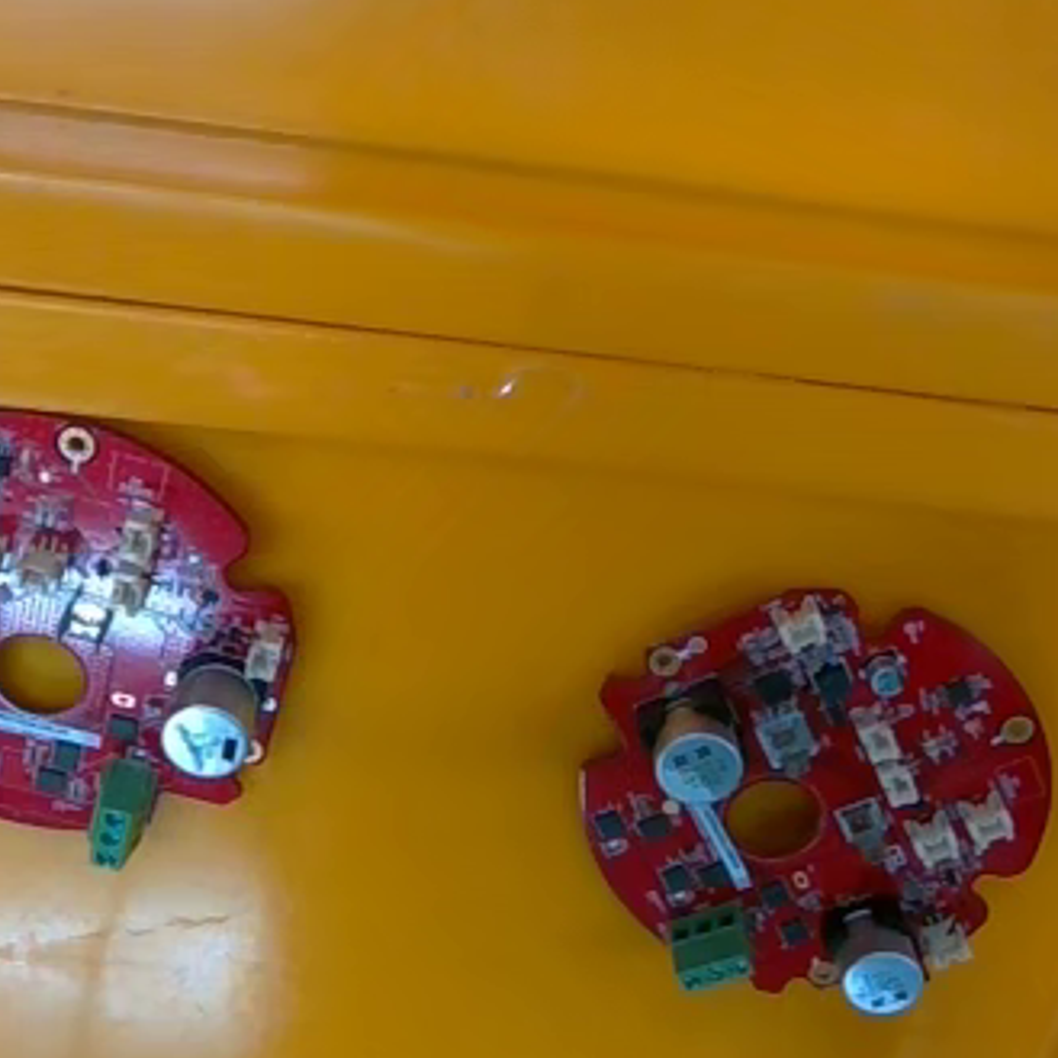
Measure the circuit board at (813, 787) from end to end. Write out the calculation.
Real size ~ 9.1 cm
Edge pixels: (583, 819), (1045, 755)
Apparent size = sqrt((1045 - 583)**2 + (819 - 755)**2) = 466 px
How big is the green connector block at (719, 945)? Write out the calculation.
Real size ~ 1.6 cm
Edge pixels: (672, 957), (747, 939)
Apparent size = sqrt((747 - 672)**2 + (957 - 939)**2) = 77 px
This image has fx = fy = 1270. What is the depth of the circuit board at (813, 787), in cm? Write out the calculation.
Depth = focal length * real size / apparent size = 1270 * 9.1 / 466 = 24.8 cm
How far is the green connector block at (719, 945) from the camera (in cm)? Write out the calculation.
Depth = focal length * real size / apparent size = 1270 * 1.6 / 77 = 26.4 cm
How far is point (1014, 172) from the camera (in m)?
0.221
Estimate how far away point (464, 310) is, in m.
0.164
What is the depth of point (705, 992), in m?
0.281
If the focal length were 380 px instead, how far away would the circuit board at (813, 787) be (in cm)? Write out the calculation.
Depth = focal length * real size / apparent size = 380 * 9.1 / 466 = 7.4 cm
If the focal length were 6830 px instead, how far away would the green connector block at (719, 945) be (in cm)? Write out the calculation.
Depth = focal length * real size / apparent size = 6830 * 1.6 / 77 = 141.9 cm
